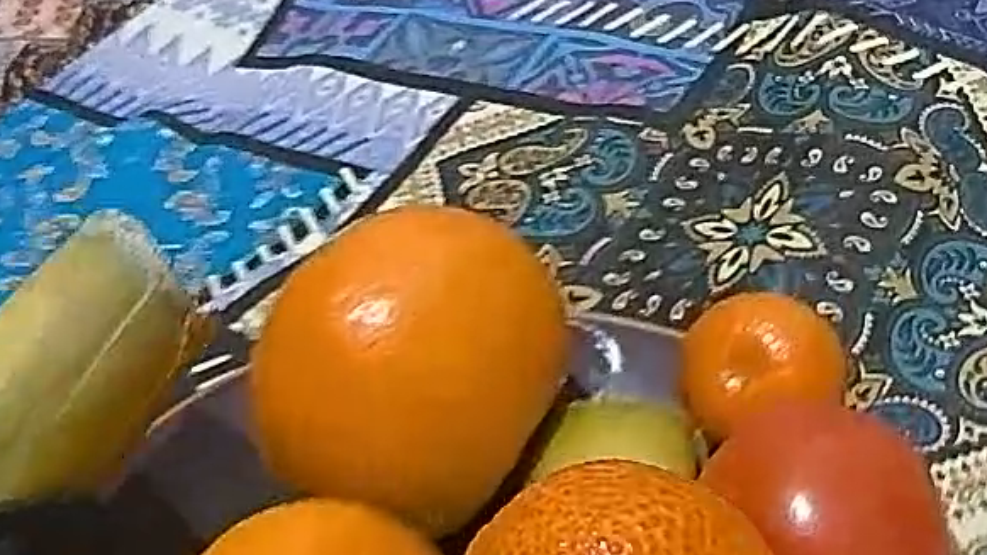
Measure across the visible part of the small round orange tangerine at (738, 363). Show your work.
Physical size ~ 3.3 cm
Edge pixels: (681, 384), (834, 329)
Apparent size = sqrt((834 - 681)**2 + (384 - 329)**2) = 163 px
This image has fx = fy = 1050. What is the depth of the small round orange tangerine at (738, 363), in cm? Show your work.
Depth = focal length * physical size / apparent size = 1050 * 3.3 / 163 = 21.3 cm
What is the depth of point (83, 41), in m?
0.787
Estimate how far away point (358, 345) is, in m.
0.182
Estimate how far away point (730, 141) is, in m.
0.294
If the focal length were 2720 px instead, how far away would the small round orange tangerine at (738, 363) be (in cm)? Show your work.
Depth = focal length * physical size / apparent size = 2720 * 3.3 / 163 = 55.1 cm
